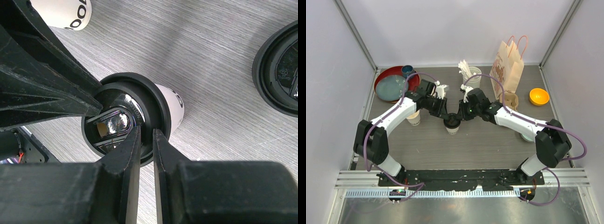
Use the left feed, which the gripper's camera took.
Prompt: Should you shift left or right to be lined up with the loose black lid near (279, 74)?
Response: right

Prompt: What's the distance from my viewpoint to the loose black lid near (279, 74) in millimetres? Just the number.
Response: 158

